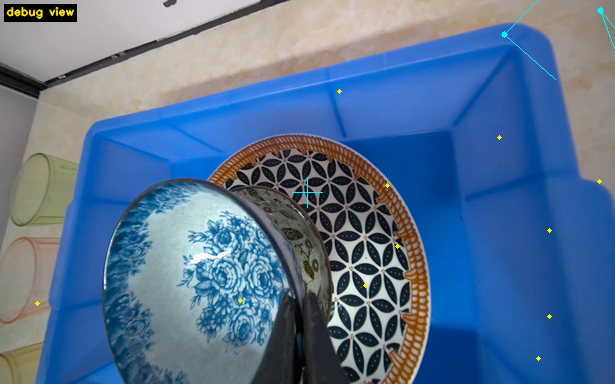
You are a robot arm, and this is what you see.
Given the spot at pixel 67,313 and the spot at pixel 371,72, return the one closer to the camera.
the spot at pixel 371,72
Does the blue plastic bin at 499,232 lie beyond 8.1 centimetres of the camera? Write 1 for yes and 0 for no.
1
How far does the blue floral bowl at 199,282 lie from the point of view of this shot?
14.8 centimetres
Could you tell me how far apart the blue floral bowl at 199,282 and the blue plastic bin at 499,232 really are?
19.3 centimetres
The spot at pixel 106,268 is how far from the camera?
11.8 centimetres
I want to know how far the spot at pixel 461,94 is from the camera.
14.7 centimetres
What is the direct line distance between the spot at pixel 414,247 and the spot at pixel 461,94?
10.3 centimetres
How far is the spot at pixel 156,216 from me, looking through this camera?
12.2 centimetres
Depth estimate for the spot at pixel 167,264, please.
14.0 centimetres
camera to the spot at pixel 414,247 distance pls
13.5 centimetres
